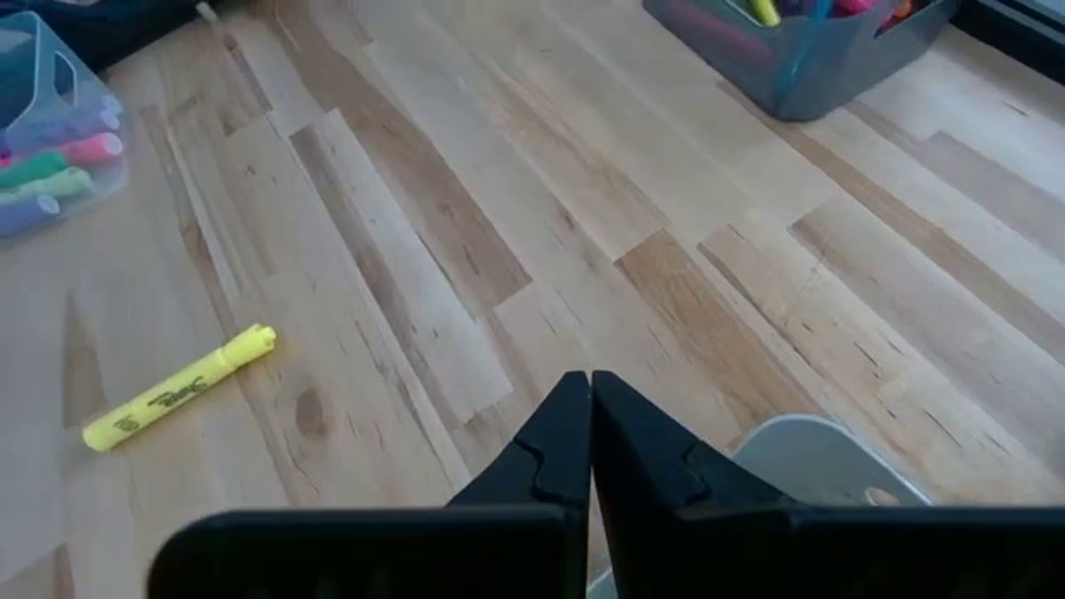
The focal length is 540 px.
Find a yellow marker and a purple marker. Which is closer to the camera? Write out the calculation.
Yellow marker: at (157, 401), depth ≈ 32.0 cm
Purple marker: at (24, 215), depth ≈ 41.8 cm
Depths: 32.0 < 41.8
Answer: yellow marker
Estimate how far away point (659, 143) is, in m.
0.351
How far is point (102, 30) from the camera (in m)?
0.494
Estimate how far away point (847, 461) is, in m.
0.188
